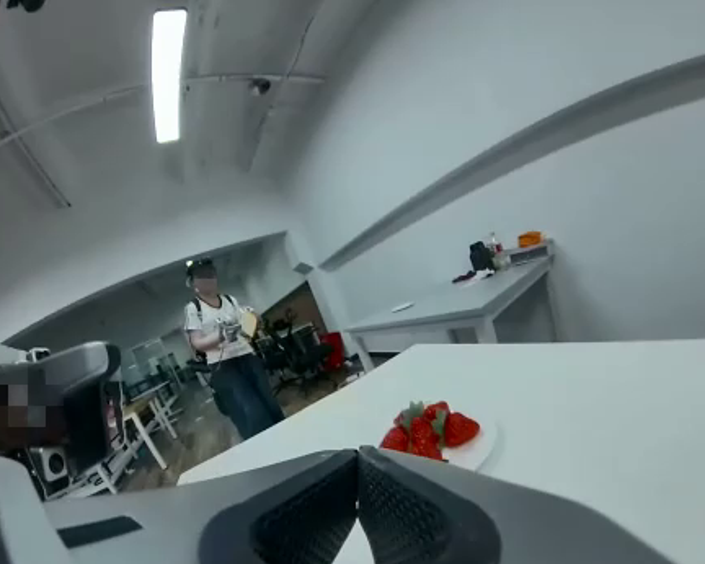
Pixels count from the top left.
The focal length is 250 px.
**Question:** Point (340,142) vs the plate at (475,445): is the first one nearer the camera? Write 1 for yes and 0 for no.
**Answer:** 0

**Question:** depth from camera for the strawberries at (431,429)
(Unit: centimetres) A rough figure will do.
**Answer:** roughly 21 cm

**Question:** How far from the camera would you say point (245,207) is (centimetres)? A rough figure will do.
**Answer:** roughly 327 cm

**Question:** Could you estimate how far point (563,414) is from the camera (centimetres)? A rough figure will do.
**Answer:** roughly 17 cm

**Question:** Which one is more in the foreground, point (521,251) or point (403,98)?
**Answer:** point (521,251)

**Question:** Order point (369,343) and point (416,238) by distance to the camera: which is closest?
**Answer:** point (416,238)

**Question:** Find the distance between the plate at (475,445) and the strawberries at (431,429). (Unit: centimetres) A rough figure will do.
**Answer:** roughly 5 cm

